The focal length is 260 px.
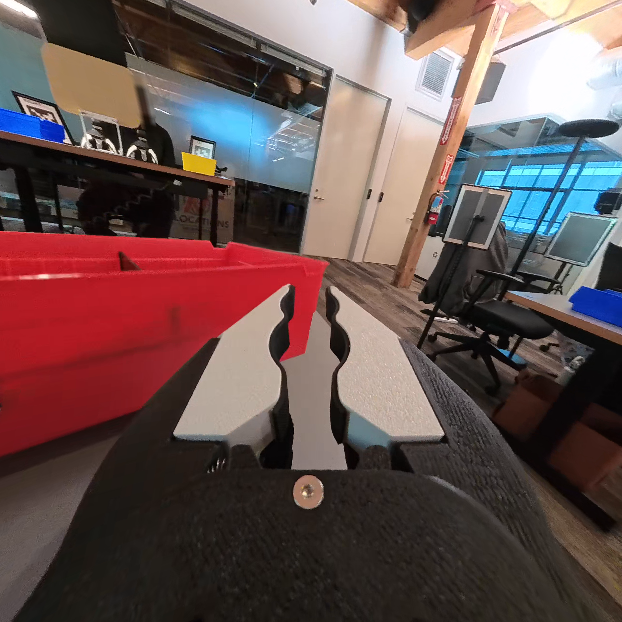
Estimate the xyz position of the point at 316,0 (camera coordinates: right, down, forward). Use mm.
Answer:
(69, -3575, 3008)

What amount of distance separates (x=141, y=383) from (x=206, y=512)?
6.34 inches

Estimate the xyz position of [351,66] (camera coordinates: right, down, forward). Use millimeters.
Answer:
(525, -3180, 3399)

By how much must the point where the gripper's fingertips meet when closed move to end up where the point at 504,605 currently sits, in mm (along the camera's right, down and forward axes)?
(28, 56, -116)

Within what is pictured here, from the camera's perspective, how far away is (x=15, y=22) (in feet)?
3.604

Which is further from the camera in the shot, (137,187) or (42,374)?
(137,187)

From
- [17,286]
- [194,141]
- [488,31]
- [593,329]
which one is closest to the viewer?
[17,286]

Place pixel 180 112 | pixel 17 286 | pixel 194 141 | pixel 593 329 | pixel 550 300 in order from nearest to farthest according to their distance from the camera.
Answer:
pixel 17 286 < pixel 593 329 < pixel 550 300 < pixel 194 141 < pixel 180 112

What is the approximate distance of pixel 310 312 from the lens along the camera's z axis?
264mm

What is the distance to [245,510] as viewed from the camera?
0.156 feet

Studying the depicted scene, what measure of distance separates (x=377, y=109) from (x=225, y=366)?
189.88 inches

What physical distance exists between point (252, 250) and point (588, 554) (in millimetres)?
1422

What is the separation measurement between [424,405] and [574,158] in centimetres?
358.2

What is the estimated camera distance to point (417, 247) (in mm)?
3367

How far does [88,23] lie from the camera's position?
105.6 cm

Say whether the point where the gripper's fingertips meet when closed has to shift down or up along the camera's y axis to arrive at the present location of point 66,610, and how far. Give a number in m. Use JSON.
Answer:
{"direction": "down", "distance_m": 0.057}

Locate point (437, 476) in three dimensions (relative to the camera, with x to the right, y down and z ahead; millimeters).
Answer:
(27, 35, 56)

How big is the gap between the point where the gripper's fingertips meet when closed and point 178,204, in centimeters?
394.3

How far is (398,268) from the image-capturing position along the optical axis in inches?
140.65

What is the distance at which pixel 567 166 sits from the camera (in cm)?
239.7

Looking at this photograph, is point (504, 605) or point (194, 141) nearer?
point (504, 605)

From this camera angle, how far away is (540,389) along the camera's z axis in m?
1.328

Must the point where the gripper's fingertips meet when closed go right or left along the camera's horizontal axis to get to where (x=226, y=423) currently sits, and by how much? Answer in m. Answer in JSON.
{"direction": "left", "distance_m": 0.021}

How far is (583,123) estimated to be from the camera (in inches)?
85.72

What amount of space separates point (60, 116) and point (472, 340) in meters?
3.426

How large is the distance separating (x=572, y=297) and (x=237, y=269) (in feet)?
4.734
